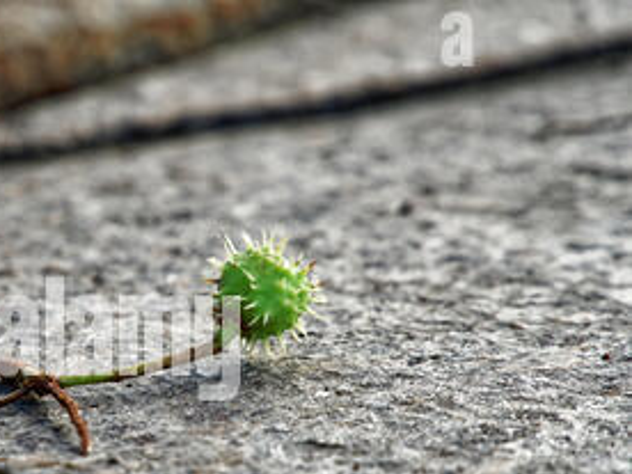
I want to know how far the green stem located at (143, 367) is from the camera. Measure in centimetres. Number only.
41.7
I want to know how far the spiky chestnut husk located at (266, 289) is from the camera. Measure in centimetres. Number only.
41.4
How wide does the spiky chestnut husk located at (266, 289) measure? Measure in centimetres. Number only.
2.7
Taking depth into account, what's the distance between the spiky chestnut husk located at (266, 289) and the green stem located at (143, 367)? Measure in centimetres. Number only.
3.4
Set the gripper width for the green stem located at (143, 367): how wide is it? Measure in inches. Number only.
0.1
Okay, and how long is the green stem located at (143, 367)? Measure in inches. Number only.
1.5
